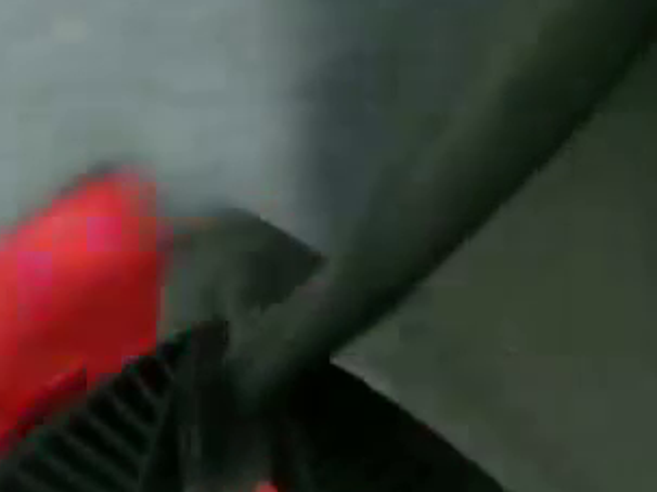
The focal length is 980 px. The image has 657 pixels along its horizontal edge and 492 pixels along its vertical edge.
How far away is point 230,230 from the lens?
259 mm

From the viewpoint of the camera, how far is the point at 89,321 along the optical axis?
0.270m

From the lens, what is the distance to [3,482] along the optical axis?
97mm

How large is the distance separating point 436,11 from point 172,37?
0.072 meters

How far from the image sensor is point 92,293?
27.0 cm

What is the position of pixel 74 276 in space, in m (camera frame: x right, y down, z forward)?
(-0.071, 0.008, 0.271)

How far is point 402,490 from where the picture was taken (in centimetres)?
10.1

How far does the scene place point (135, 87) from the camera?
0.863 ft

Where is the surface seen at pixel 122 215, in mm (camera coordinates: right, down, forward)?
(-57, -8, 267)

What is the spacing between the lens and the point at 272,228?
10.06 inches

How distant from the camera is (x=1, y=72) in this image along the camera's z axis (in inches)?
10.91

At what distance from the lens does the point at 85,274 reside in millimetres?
270

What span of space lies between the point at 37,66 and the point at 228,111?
6.1cm

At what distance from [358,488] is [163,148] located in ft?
0.577

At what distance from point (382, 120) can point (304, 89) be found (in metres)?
0.022

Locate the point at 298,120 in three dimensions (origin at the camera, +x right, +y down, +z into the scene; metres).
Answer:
(-0.008, -0.032, 0.248)

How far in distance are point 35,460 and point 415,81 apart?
15.6 cm
